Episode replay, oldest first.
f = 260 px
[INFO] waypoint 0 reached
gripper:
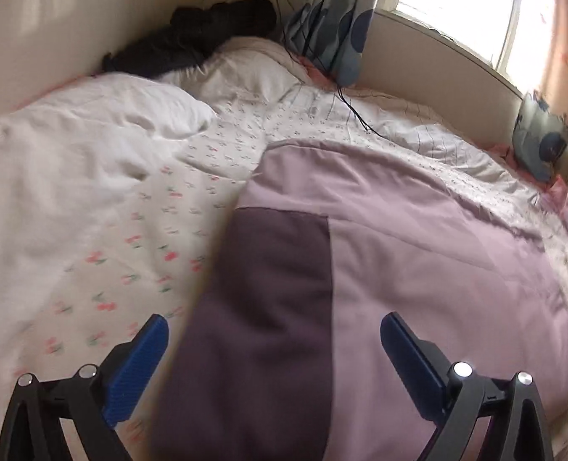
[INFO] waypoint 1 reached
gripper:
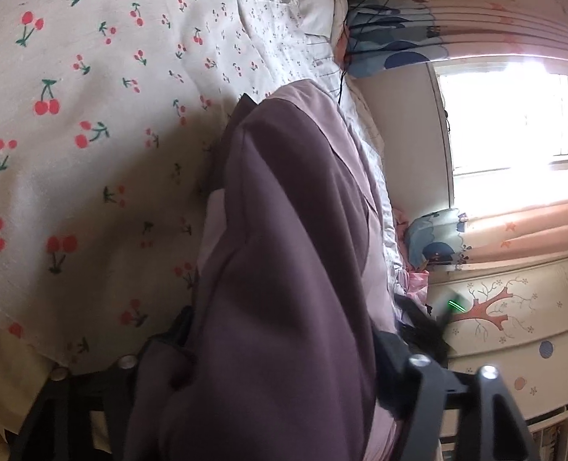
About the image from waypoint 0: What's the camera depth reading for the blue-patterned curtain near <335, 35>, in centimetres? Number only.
76.7

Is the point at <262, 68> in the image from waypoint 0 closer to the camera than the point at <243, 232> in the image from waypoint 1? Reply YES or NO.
NO

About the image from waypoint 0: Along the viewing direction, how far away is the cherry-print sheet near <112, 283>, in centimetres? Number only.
16.8

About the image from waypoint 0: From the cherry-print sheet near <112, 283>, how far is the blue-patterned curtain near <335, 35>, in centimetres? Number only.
104.3

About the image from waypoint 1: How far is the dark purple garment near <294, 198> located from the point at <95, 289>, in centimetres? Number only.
8.9

